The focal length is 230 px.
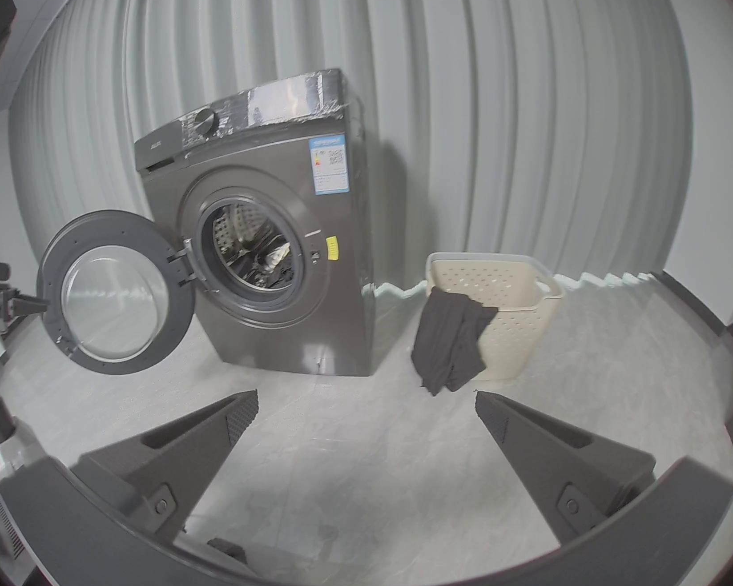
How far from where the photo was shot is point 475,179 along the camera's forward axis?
2.872 feet

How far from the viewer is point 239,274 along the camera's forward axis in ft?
2.27

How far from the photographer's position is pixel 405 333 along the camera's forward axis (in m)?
0.93

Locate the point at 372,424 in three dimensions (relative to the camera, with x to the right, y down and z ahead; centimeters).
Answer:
(1.7, 38.7, 63.3)

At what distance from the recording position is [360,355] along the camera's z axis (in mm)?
695

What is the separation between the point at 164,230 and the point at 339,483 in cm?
80.2

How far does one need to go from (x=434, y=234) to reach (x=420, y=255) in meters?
0.12

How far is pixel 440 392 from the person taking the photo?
703mm

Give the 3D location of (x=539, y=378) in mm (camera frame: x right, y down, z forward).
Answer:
(614, 312, 685)

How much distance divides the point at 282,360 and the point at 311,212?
1.709 ft

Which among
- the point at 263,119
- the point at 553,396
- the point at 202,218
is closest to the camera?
the point at 263,119

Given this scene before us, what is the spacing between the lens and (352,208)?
451mm

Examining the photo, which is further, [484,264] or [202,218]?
[484,264]

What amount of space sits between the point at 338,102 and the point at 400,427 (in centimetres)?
79.7

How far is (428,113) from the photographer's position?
74.5 cm

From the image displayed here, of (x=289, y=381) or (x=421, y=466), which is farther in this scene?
(x=289, y=381)

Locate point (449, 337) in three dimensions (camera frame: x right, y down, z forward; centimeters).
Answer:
(21.3, 11.6, 57.4)

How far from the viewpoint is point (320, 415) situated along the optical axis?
25.98 inches

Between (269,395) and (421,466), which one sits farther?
(269,395)

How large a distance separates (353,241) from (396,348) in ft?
1.70

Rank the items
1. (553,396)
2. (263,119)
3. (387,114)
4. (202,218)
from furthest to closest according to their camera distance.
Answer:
(387,114) → (553,396) → (202,218) → (263,119)

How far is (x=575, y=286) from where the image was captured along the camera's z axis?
109.4 cm

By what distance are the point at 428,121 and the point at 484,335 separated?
0.82 meters
